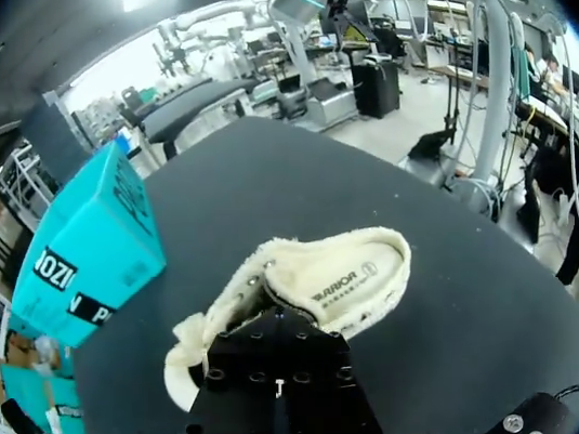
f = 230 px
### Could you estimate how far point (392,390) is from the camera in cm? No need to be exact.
14 centimeters.

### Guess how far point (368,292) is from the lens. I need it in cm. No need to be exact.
18 centimeters.

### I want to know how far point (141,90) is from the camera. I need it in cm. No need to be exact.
354 centimeters.

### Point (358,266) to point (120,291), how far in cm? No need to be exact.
33 centimeters.

